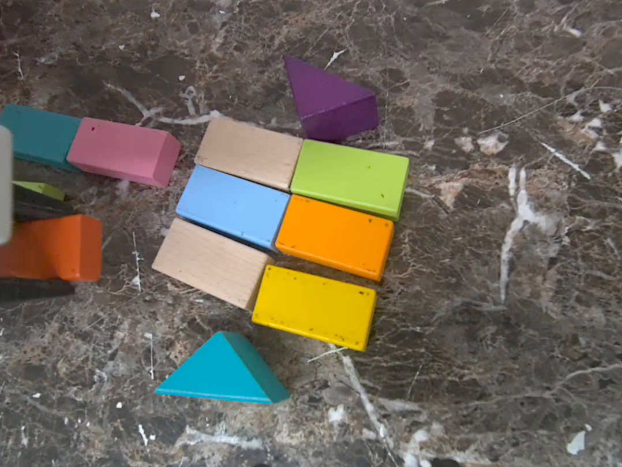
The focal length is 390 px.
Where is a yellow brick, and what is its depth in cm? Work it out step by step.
Position in the image: (314, 307)
Opposite edges: (258, 294), (372, 321)
Apparent size = √((372 − 258)² + (321 − 294)²) = 117 px
Real size ≈ 6.0 cm
Depth = focal length × real size ÷ apparent size = 390 × 6.0 ÷ 117 = 20.0 cm
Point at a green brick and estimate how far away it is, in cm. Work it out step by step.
Position in the image: (349, 176)
Opposite edges: (297, 161), (403, 190)
Apparent size = √((403 − 297)² + (190 − 161)²) = 110 px
Real size ≈ 6.0 cm
Depth = focal length × real size ÷ apparent size = 390 × 6.0 ÷ 110 = 21.3 cm
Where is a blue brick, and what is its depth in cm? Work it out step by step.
Position in the image: (232, 205)
Opposite edges: (222, 233), (242, 179)
Apparent size = √((242 − 222)² + (233 − 179)²) = 58 px
Real size ≈ 3.0 cm
Depth = focal length × real size ÷ apparent size = 390 × 3.0 ÷ 58 = 20.2 cm
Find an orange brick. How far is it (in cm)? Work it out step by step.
Position in the image: (334, 243)
Opposite edges: (283, 221), (388, 252)
Apparent size = √((388 − 283)² + (252 − 221)²) = 109 px
Real size ≈ 5.8 cm
Depth = focal length × real size ÷ apparent size = 390 × 5.8 ÷ 109 = 20.8 cm
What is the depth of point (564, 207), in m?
0.20
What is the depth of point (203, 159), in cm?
22.3
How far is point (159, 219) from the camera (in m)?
0.23
